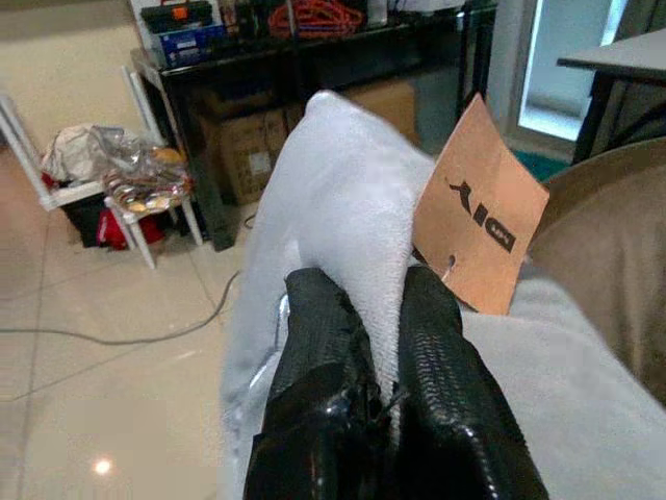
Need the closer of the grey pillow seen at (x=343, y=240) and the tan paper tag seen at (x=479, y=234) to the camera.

The grey pillow.

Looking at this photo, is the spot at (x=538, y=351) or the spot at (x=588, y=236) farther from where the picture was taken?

The spot at (x=588, y=236).

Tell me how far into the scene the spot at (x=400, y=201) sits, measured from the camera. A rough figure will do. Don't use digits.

Nine centimetres.

